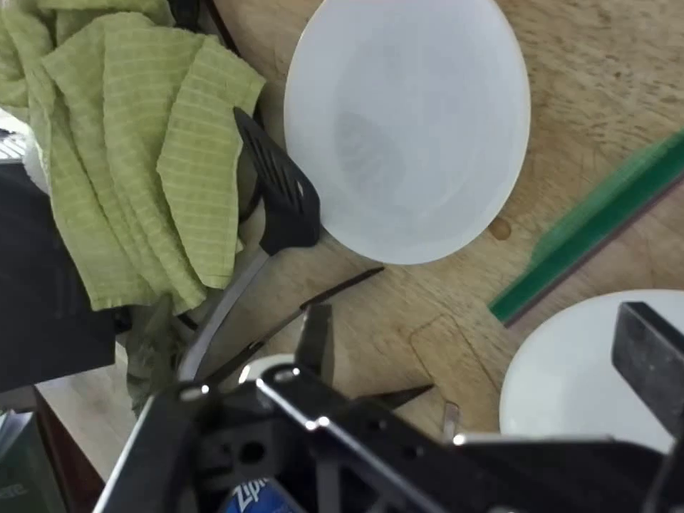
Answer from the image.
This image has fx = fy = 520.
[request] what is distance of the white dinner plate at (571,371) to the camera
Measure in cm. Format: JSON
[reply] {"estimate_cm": 26.9}
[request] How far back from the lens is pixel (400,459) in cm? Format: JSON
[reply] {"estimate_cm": 8.2}
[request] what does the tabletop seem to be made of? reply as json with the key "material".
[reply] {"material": "wood"}
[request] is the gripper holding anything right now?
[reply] no, its jaws look open and empty.
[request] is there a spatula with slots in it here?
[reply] yes, there's a black slotted spatula.
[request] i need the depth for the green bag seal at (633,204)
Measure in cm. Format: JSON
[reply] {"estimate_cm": 24.4}
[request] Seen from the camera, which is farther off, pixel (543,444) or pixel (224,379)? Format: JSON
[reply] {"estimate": "pixel (224,379)"}
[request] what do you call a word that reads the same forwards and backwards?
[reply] a palindrome
